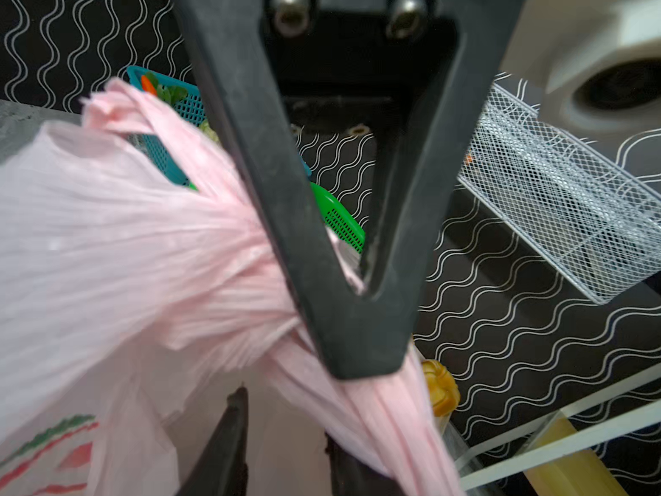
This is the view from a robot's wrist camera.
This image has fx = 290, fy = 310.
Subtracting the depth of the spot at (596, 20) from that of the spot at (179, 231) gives -2.4 cm.
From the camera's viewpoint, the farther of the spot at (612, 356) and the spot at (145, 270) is the spot at (612, 356).
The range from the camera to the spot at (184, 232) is 5.8 cm.
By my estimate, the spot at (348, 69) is 6.1 cm from the camera.
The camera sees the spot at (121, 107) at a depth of 6.8 cm.
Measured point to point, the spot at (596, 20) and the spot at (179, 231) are 11.6 cm apart.
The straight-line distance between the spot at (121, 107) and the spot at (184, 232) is 4.2 cm.
